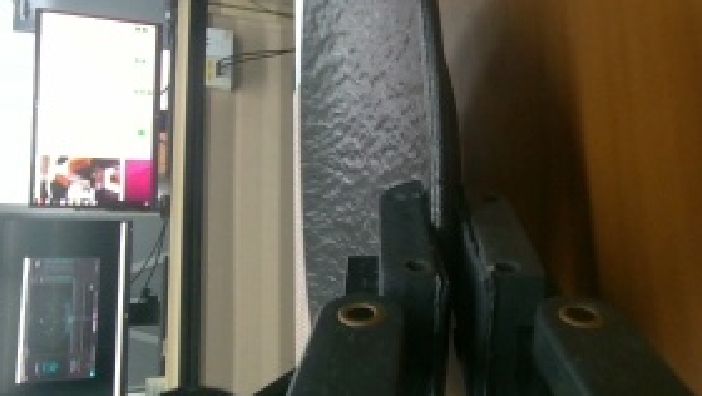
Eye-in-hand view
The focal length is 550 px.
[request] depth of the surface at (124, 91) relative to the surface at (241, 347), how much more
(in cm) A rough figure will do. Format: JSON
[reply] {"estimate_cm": 32}
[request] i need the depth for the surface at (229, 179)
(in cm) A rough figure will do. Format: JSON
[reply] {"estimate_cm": 155}
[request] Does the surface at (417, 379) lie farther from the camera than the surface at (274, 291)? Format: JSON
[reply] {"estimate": false}
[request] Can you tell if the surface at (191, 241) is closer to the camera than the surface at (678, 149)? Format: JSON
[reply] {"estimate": false}
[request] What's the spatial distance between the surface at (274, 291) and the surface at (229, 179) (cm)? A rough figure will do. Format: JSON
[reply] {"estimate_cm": 34}
